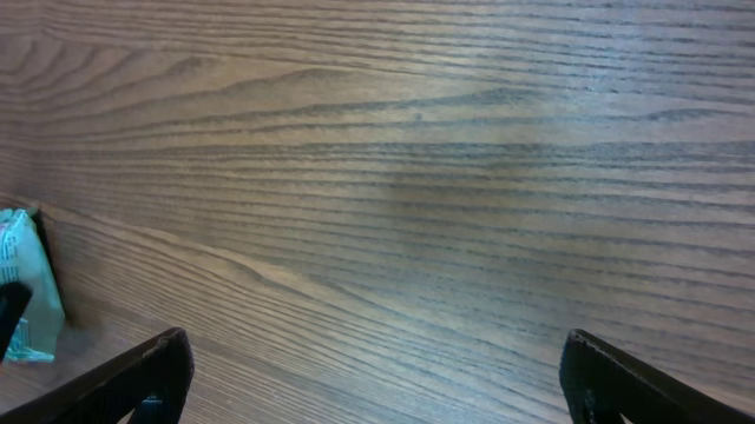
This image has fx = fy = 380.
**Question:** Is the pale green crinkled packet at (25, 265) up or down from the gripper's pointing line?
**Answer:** down

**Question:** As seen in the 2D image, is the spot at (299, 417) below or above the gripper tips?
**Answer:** below

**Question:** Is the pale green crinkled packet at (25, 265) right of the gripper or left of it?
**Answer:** left

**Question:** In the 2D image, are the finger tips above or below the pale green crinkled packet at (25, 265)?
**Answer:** below

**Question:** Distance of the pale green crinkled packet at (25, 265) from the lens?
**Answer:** 29.9 cm

